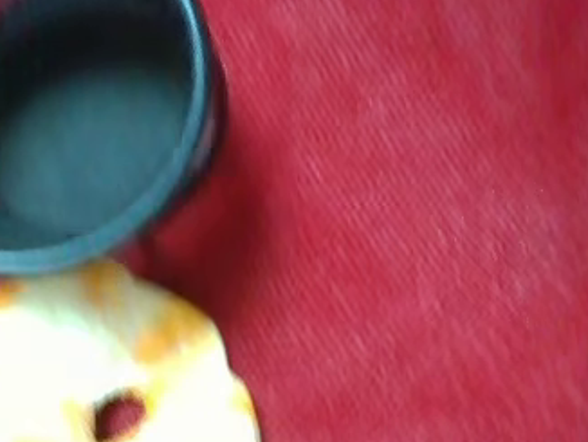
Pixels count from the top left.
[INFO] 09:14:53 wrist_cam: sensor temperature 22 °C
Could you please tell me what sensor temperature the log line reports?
The log line reports a sensor temperature of 22 °C.

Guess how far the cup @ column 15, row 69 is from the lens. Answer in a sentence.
The camera is 30.8 cm from the cup @ column 15, row 69.

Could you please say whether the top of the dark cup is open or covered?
It is open.

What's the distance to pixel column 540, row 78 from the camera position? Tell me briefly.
Somewhere near 32.5 cm.

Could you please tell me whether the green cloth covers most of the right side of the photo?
A cloth does cover most of the right side, but it is red rather than green.

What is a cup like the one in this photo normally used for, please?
It is normally used for holding drinks.

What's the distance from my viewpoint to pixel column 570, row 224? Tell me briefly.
Approximately 32.6 cm.

